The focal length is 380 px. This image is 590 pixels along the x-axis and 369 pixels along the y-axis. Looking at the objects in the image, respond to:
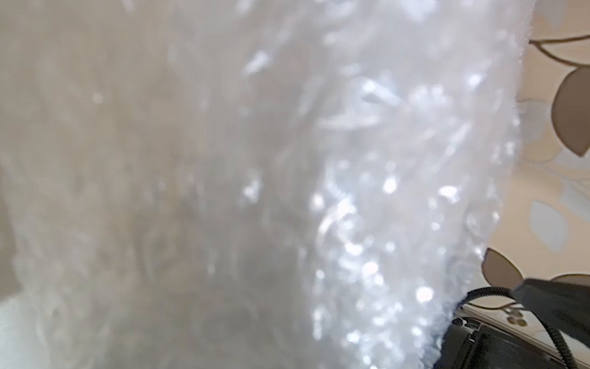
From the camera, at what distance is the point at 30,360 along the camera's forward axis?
0.10 meters

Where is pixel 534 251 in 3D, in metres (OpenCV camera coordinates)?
(0.361, 0.098, 0.671)

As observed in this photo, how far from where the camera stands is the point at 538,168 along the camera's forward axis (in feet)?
2.03

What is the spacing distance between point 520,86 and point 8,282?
0.64m

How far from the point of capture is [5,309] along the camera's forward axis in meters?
0.09

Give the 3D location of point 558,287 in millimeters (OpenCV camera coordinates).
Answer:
(122, 46, 208)

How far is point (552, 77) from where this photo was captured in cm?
56.5

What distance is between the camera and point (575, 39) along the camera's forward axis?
53.7cm

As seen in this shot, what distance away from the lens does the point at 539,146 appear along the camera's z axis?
1.988 ft

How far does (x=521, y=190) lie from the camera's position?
64.5 cm

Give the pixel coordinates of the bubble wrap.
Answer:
(239, 146)

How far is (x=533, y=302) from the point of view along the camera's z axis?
0.21 m
